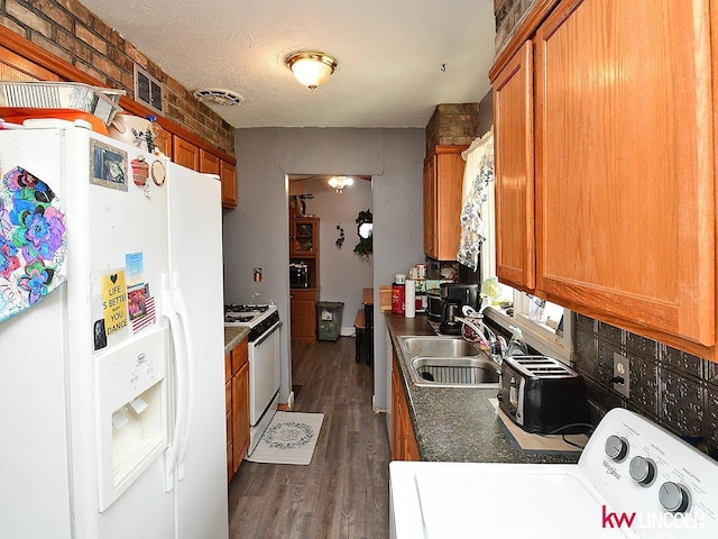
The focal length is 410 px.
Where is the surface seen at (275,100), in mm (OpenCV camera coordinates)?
(-610, -1232, 3004)

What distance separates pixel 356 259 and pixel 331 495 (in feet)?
15.2

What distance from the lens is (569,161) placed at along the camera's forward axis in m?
0.91

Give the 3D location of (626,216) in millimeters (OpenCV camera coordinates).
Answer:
(458, -91, 704)

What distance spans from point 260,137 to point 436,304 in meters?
2.16

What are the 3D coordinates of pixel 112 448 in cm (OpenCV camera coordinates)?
(-67, 49, 112)

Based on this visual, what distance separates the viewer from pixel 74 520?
1021 millimetres

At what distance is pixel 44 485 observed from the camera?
3.33 feet

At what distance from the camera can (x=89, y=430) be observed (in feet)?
3.34

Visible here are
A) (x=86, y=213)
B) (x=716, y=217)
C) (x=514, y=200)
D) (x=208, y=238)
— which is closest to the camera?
(x=716, y=217)

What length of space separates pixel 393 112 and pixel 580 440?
8.93 ft

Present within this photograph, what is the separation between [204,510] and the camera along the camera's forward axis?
1658mm

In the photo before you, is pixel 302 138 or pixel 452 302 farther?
pixel 302 138

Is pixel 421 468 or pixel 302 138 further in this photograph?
pixel 302 138

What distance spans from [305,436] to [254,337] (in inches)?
36.4

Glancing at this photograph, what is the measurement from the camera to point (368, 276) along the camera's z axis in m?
6.86

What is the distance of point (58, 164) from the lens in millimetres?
981

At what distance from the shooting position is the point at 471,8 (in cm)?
184

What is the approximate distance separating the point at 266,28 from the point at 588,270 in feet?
6.13

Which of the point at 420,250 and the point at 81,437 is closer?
the point at 81,437

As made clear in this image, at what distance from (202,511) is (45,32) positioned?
1973mm

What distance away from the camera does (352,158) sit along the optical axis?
12.1ft

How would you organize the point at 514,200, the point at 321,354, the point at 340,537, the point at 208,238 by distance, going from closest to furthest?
the point at 514,200, the point at 208,238, the point at 340,537, the point at 321,354
